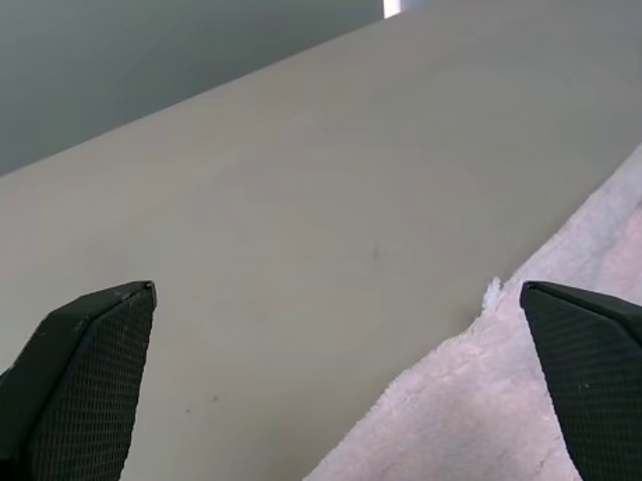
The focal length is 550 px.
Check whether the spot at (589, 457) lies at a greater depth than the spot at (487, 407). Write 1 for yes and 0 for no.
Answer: 0
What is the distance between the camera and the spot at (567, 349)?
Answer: The depth is 0.092 m.
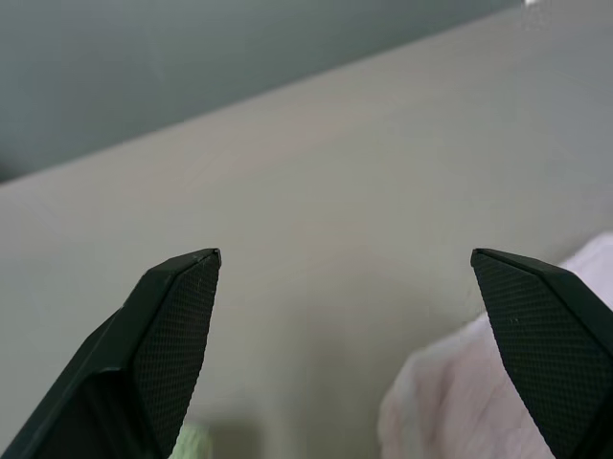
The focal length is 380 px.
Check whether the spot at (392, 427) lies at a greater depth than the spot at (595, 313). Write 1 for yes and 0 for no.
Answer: 1
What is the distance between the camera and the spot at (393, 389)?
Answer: The depth is 0.183 m.
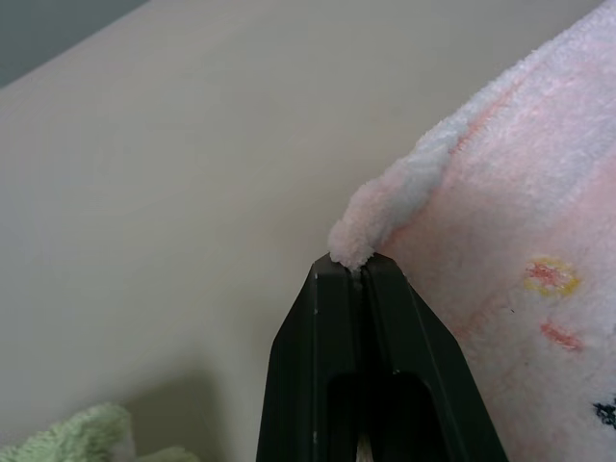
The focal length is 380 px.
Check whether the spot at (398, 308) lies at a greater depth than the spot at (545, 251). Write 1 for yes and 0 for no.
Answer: 0
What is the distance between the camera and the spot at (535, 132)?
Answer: The depth is 0.105 m.
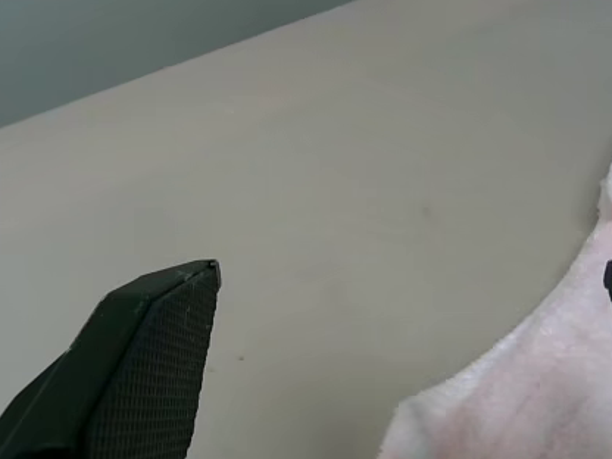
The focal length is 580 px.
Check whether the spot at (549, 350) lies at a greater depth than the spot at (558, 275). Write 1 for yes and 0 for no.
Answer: 0
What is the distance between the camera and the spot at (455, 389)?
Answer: The depth is 0.183 m.
